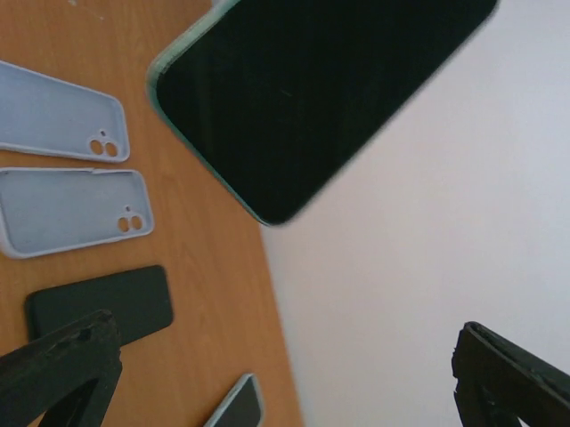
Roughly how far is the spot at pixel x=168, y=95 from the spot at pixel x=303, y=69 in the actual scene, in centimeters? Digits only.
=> 4.5
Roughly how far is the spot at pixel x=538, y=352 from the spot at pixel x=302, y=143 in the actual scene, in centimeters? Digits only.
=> 53.7
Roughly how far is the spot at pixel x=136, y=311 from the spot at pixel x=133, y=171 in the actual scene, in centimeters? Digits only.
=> 15.4
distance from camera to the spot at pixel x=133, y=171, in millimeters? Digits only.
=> 391
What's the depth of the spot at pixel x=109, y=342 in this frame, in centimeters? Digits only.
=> 9.0
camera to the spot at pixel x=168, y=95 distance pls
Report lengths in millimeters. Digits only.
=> 102
